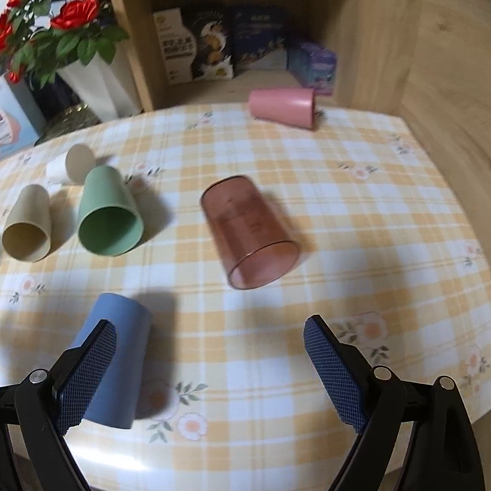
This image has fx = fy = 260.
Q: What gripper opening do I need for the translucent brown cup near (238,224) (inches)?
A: Approx. 2.3in.
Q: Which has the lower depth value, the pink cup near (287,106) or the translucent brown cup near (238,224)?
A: The translucent brown cup.
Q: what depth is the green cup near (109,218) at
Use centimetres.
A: Approx. 30.4cm.
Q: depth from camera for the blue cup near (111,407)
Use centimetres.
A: Approx. 14.9cm.
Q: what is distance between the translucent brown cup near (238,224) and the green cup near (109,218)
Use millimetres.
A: Approx. 177mm.
